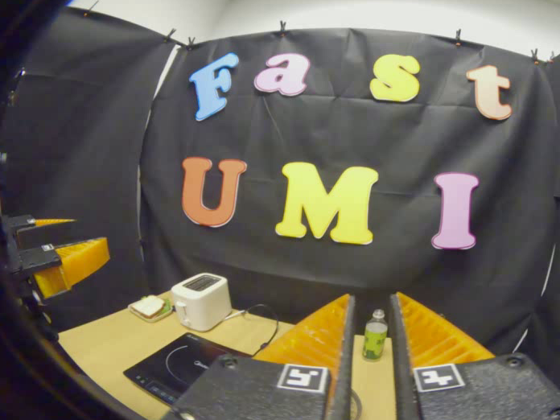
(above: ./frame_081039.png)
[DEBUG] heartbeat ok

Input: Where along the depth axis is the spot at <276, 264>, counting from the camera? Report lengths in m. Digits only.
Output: 0.963
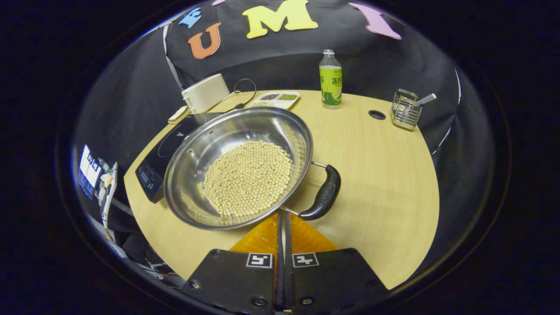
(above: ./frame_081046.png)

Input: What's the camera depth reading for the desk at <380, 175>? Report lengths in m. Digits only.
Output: 0.210
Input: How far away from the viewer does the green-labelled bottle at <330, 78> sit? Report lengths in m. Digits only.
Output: 0.300
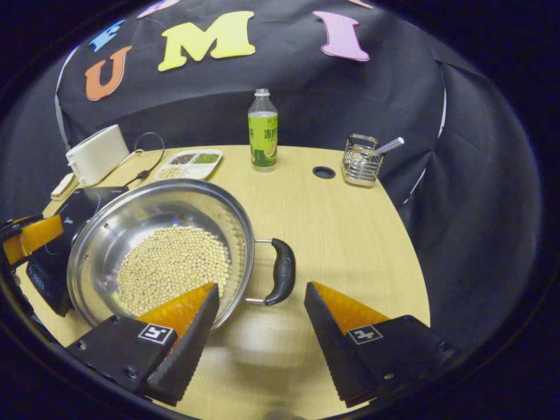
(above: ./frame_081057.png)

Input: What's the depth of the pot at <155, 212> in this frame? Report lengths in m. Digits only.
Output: 0.268
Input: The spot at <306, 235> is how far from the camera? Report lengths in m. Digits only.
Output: 0.294
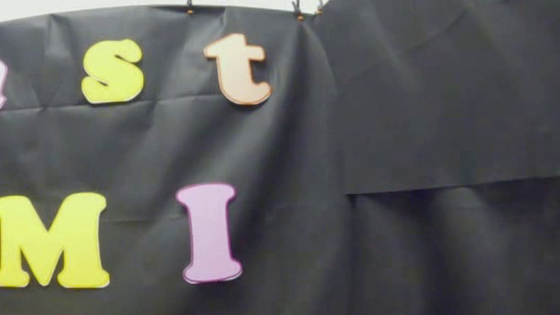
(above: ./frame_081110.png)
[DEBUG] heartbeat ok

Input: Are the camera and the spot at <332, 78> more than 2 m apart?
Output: no
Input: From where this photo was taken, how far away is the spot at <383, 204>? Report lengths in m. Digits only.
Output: 0.921
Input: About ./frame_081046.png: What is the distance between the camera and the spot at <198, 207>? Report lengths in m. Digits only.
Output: 0.192
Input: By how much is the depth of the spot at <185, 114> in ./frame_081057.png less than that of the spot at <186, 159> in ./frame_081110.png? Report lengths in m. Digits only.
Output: 0.396
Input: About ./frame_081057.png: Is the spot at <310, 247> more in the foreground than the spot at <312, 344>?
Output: no
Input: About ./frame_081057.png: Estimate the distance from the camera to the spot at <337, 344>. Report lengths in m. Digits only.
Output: 0.070
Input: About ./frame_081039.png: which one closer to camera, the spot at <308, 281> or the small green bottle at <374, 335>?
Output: small green bottle at <374, 335>
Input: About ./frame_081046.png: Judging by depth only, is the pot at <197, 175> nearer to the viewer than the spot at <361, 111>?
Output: yes
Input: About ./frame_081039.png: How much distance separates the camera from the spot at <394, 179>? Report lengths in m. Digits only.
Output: 0.820
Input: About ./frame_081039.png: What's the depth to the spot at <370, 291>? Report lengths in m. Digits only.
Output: 0.848
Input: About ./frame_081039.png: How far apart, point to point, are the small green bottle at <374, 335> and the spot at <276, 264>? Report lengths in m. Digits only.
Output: 0.475
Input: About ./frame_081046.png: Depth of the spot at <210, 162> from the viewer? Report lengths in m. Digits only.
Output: 0.276
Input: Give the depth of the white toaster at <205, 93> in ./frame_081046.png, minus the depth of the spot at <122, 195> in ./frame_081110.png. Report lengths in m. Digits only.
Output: -0.333
